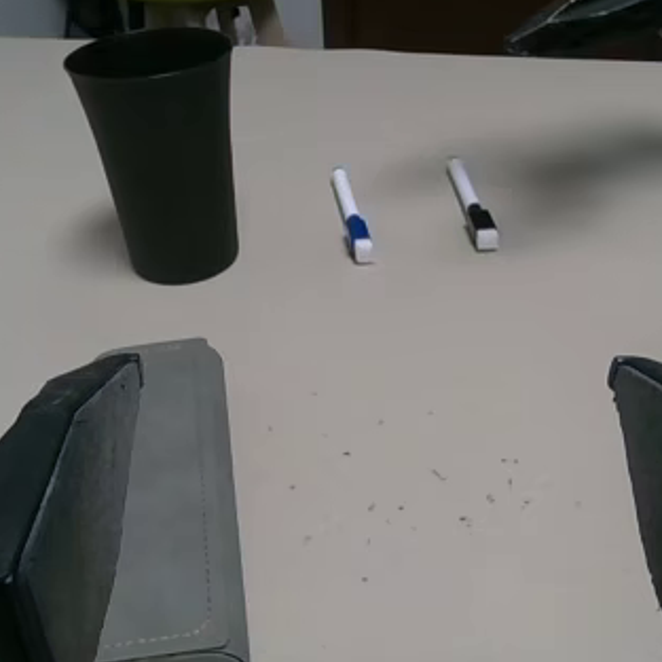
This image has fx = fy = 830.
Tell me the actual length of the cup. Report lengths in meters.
0.131 m
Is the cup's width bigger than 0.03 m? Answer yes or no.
Yes
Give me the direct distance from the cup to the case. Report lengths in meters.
0.181 m
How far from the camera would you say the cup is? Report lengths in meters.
0.389 m
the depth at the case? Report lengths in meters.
0.279 m
